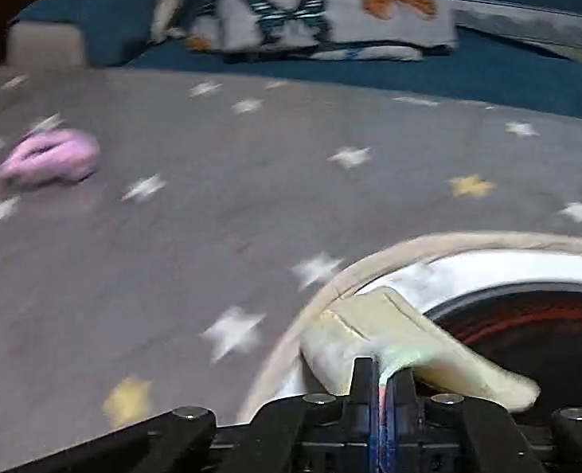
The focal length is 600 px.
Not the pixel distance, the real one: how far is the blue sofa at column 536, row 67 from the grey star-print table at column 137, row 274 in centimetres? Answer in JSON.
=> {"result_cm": 145}
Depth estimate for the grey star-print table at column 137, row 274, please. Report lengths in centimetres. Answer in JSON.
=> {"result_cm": 30}
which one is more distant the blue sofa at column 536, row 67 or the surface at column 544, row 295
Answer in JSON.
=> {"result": "blue sofa at column 536, row 67"}
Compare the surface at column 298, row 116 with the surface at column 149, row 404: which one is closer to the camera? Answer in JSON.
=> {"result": "surface at column 149, row 404"}
